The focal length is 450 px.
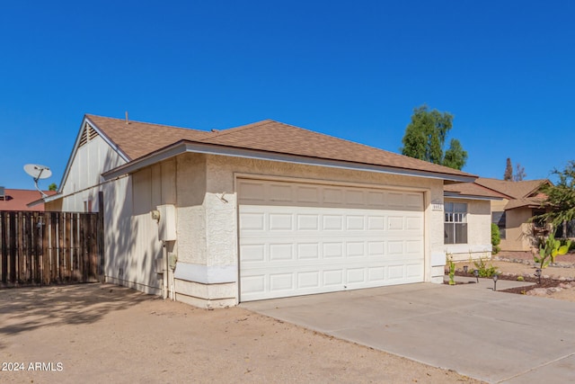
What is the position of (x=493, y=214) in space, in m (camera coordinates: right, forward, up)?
(12.73, 27.59, -1.39)

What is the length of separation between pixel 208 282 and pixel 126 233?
452 cm

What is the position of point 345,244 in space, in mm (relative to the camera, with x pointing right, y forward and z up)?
(1379, 10641, -1240)

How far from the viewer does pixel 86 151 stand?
15609mm

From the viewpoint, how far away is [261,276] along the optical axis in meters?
9.28

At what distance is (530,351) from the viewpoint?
18.9 feet

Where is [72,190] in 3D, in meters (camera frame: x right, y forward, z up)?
(-8.13, 16.89, 0.07)

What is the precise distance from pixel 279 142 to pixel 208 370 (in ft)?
19.3

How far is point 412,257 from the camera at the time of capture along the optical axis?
1208 cm

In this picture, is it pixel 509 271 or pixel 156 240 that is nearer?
pixel 156 240

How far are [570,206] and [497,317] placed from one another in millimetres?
20764

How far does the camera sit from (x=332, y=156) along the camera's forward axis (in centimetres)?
1006

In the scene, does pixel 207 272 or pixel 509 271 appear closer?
pixel 207 272

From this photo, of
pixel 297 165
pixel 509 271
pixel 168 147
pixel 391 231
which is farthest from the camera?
pixel 509 271

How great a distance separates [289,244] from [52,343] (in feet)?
16.1

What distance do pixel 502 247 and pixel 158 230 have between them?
23.6 m

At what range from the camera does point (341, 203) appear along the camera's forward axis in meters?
10.7

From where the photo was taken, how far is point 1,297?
10.3 meters

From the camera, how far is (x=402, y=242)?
11.8 metres

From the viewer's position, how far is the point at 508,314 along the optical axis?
8.02 metres

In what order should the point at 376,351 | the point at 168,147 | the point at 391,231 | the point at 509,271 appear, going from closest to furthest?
the point at 376,351
the point at 168,147
the point at 391,231
the point at 509,271

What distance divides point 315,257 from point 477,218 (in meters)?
13.7
